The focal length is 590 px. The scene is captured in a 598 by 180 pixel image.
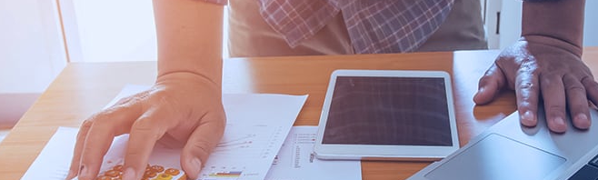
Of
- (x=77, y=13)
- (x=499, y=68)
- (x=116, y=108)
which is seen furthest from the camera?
(x=77, y=13)

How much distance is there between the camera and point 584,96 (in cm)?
63

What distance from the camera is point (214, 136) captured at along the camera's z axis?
632 mm

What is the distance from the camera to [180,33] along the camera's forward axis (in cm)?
76

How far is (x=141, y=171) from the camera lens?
0.55 metres

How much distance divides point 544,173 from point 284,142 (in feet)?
0.88

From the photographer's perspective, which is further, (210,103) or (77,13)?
(77,13)

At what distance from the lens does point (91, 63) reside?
934 millimetres

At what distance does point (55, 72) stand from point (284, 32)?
1567mm

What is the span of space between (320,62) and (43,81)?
5.79 feet

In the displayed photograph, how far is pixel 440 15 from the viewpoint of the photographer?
1010 mm

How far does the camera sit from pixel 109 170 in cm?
57

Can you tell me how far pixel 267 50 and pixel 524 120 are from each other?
1.81ft

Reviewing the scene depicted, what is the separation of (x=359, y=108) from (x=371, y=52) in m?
0.33

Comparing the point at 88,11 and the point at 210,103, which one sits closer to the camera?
the point at 210,103

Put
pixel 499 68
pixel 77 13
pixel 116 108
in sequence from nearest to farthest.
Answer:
1. pixel 116 108
2. pixel 499 68
3. pixel 77 13

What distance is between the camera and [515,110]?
0.68 meters

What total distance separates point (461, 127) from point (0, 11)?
2.01 metres

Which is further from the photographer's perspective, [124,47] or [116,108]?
[124,47]

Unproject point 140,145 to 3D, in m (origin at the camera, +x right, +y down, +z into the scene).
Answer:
(-0.15, 0.05, 0.58)

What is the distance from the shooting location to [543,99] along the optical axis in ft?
2.12

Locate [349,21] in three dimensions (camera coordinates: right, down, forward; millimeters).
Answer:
(84, -113, 972)

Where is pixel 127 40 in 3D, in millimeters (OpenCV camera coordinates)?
(-636, -184, 2285)
